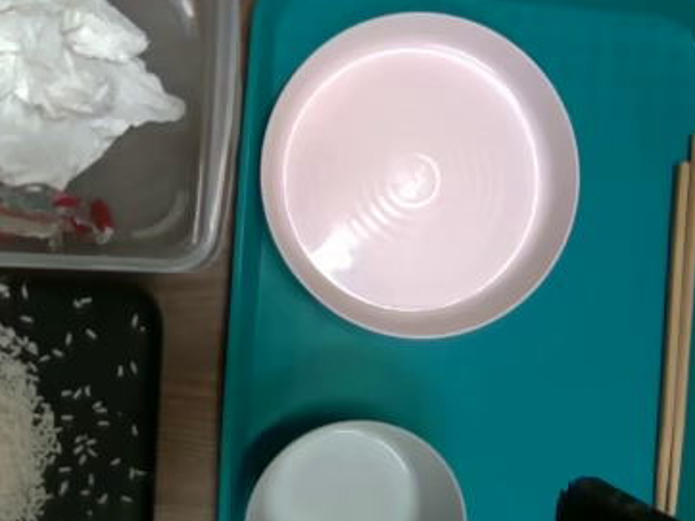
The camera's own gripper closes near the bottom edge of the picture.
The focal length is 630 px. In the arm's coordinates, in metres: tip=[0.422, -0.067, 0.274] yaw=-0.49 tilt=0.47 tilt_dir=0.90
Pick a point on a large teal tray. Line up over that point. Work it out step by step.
Large teal tray: at (527, 395)
Going straight down, the gripper lands at: (217, 339)
Gap right in the picture ≈ 0.192 m
Gap up in the picture ≈ -0.033 m
Picture right, in the arm's axes = (cos(yaw), sin(yaw)) = (cos(-0.49), sin(-0.49)) = (0.882, -0.471)
Picture up, in the arm's axes = (-sin(yaw), cos(yaw)) = (0.471, 0.882)
Move = gap right × picture right + gap up × picture up = 0.192 × (0.882, -0.471) + (-0.033) × (0.471, 0.882) = (0.154, -0.120) m
New position = tip + move = (0.422, -0.067) + (0.154, -0.120) = (0.576, -0.187) m
Length of the move = √(0.154² + (-0.120)²) = 0.195 m
Lined up already (within 0.02 m)? 0.195 ≥ 0.02, so no
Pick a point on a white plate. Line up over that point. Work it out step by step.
White plate: at (421, 177)
Going straight down, the gripper lands at: (217, 339)
Gap right in the picture ≈ 0.122 m
Gap up in the picture ≈ 0.099 m
Picture right, in the arm's axes = (cos(yaw), sin(yaw)) = (cos(-0.49), sin(-0.49)) = (0.882, -0.471)
Picture up, in the arm's axes = (-sin(yaw), cos(yaw)) = (0.471, 0.882)
Move = gap right × picture right + gap up × picture up = 0.122 × (0.882, -0.471) + 0.099 × (0.471, 0.882) = (0.154, 0.030) m
New position = tip + move = (0.422, -0.067) + (0.154, 0.030) = (0.576, -0.037) m
Length of the move = √(0.154² + 0.030²) = 0.157 m
Lined up already (within 0.02 m)? 0.157 ≥ 0.02, so no
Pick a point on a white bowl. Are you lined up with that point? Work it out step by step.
White bowl: at (358, 508)
Going straight down, the gripper lands at: (217, 339)
Gap right in the picture ≈ 0.085 m
Gap up in the picture ≈ -0.101 m
Picture right, in the arm's axes = (cos(yaw), sin(yaw)) = (cos(-0.49), sin(-0.49)) = (0.882, -0.471)
Picture up, in the arm's axes = (-sin(yaw), cos(yaw)) = (0.471, 0.882)
Move = gap right × picture right + gap up × picture up = 0.085 × (0.882, -0.471) + (-0.101) × (0.471, 0.882) = (0.027, -0.129) m
New position = tip + move = (0.422, -0.067) + (0.027, -0.129) = (0.449, -0.196) m
Length of the move = √(0.027² + (-0.129)²) = 0.132 m
Lined up (within 0.02 m)? 0.132 ≥ 0.02, so no
